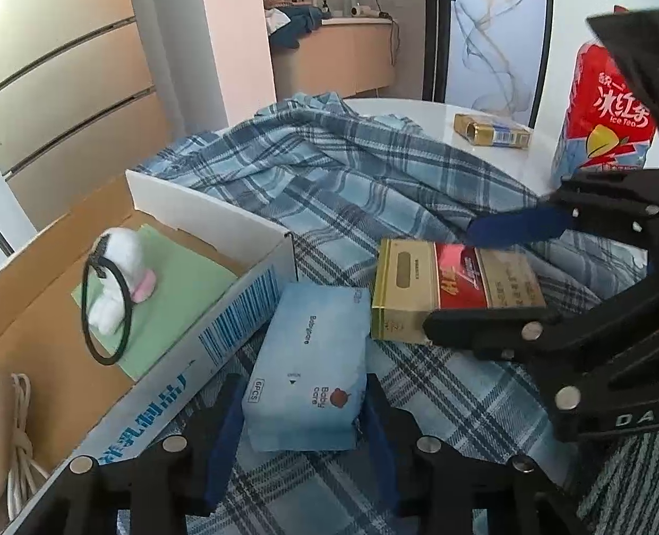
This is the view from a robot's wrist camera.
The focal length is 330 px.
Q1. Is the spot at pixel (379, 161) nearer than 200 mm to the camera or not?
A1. No.

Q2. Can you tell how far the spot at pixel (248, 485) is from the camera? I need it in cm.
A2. Looks like 10.9 cm.

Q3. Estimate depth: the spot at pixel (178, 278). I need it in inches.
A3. Roughly 5.9 in.

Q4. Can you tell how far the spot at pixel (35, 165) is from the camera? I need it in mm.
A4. That's 587 mm.

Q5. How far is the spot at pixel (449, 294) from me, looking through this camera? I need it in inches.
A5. It's about 5.6 in away.

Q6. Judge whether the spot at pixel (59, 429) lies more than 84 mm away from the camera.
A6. Yes.

